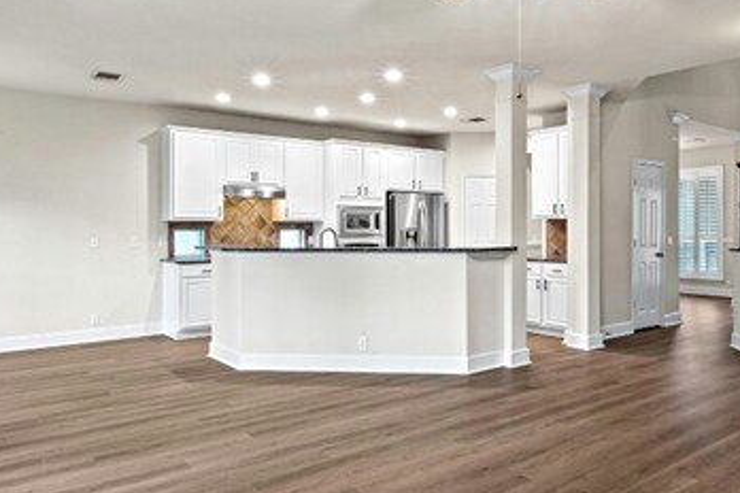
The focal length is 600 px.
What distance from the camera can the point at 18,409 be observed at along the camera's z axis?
15.2 ft

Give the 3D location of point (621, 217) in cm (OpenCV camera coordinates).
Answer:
(291, -33, 654)

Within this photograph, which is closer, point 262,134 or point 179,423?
point 179,423

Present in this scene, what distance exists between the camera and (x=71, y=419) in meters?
4.32

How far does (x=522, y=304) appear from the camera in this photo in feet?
17.6

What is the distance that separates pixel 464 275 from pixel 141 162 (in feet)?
14.3

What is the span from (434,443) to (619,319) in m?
4.01

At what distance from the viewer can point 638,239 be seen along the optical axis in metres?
7.03

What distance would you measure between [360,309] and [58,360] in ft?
10.1

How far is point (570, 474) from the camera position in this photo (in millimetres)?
2928

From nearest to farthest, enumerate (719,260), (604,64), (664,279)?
(604,64) → (664,279) → (719,260)

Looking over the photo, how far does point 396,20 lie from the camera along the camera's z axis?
166 inches

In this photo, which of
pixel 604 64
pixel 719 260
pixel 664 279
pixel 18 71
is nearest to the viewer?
pixel 604 64

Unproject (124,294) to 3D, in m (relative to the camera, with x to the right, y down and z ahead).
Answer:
(-2.77, 0.55, 7.46)

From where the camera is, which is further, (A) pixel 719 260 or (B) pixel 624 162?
(A) pixel 719 260

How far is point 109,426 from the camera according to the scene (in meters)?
4.14

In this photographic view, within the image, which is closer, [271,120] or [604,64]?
[604,64]

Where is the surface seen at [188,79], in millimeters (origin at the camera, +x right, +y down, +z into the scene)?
(-1727, -1642, 6195)

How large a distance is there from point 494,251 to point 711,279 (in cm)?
696

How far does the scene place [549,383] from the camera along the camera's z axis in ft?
15.4

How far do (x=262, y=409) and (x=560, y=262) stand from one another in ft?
12.5

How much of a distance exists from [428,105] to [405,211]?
55.8 inches

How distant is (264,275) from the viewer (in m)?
5.56
